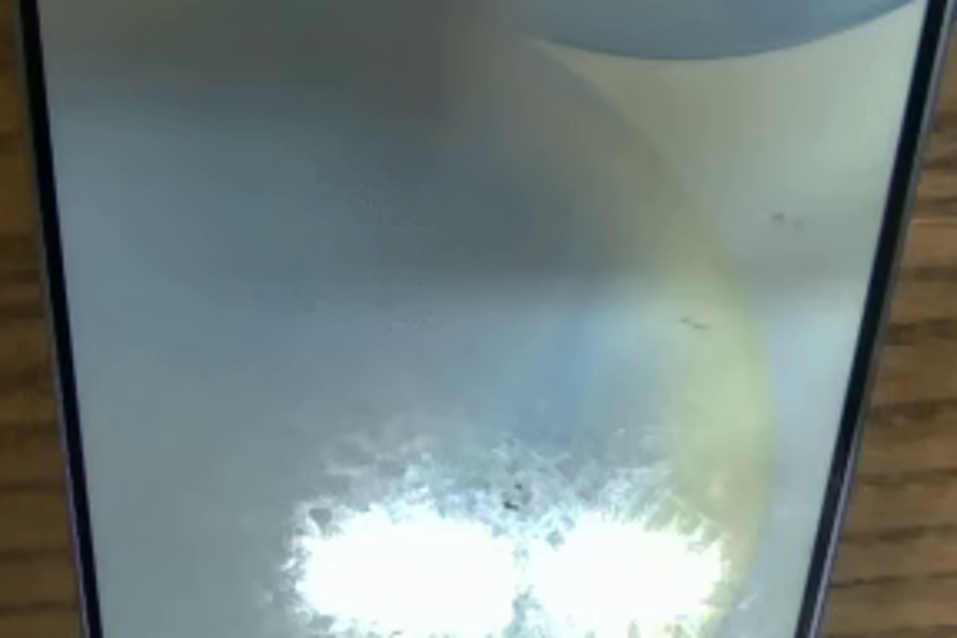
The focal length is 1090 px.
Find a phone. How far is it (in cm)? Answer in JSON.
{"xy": [486, 4], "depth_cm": 8.8}
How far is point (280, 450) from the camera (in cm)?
10.4
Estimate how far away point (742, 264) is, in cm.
9.5
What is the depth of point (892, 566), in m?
0.12
